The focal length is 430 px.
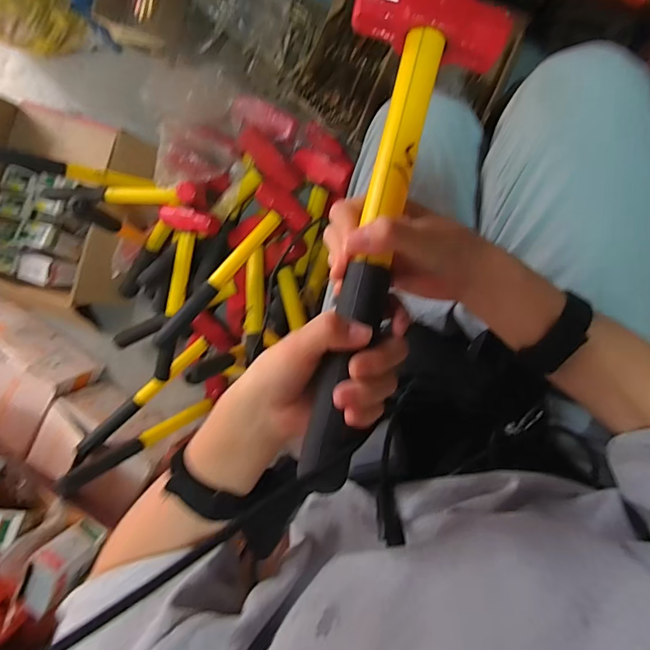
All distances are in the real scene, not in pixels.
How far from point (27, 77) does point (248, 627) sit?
1.205 m

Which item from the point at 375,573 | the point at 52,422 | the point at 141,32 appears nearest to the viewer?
the point at 375,573

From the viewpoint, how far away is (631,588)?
219 mm

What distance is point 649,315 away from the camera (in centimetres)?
34.2

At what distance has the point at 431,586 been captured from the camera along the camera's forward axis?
0.759 feet

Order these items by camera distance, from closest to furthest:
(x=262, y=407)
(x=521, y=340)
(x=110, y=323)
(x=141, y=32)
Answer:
(x=262, y=407)
(x=521, y=340)
(x=141, y=32)
(x=110, y=323)

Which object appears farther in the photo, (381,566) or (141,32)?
(141,32)

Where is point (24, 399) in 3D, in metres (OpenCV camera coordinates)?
(-0.591, 0.140, 0.902)

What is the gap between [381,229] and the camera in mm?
245

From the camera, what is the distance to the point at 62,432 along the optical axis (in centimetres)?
89.4

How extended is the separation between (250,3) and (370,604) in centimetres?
85.8

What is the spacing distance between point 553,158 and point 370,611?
0.323m

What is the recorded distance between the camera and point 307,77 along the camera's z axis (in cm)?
76.1

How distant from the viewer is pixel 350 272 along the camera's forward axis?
26.5cm

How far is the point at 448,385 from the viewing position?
0.348 meters

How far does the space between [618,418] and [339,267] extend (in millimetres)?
241

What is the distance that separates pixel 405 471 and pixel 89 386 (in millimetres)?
862

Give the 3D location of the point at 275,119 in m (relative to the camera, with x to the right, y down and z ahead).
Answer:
(-0.091, -0.384, 0.769)

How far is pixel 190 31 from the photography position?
2.552ft

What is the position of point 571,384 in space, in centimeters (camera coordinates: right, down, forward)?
(18.6, 4.3, 31.4)

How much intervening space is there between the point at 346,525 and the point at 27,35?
42.59 inches

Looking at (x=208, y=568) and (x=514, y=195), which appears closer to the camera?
(x=208, y=568)

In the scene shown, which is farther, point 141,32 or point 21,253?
point 21,253
